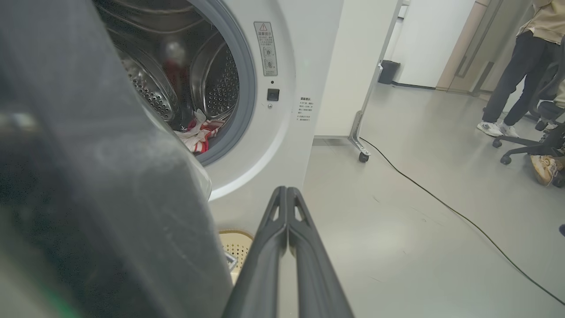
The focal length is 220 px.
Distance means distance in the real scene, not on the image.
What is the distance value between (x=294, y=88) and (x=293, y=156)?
13.3 centimetres

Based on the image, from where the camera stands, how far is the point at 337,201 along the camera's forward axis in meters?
0.859

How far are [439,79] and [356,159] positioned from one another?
257.1 centimetres

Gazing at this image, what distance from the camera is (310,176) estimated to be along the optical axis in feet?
3.144

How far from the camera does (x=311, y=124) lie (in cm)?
39.8

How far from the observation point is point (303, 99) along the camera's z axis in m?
0.368

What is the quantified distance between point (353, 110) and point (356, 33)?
329 millimetres

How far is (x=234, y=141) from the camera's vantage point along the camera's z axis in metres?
0.392

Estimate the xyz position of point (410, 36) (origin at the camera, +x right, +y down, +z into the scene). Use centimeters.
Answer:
(143.0, -149.3, 237.7)

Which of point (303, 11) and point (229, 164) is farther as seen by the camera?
point (229, 164)

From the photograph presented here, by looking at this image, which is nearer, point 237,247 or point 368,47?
point 237,247

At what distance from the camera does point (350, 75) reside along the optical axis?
94.4 cm

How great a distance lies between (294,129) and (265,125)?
0.180ft

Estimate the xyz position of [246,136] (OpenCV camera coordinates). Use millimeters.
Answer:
(-66, -60, 393)

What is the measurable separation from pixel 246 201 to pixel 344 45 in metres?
0.763

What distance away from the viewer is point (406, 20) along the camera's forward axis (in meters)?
2.282

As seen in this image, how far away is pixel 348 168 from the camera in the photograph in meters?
1.050

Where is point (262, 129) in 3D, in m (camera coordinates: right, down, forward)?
(-0.038, -0.071, 0.392)

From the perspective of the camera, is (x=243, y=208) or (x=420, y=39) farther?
(x=420, y=39)

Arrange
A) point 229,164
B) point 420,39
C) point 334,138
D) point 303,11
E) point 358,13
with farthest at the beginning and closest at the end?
point 420,39 → point 334,138 → point 358,13 → point 229,164 → point 303,11

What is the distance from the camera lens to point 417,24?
91.25 inches

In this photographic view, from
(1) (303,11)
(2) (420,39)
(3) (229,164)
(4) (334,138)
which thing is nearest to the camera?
(1) (303,11)

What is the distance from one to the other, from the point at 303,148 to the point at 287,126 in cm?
5.9
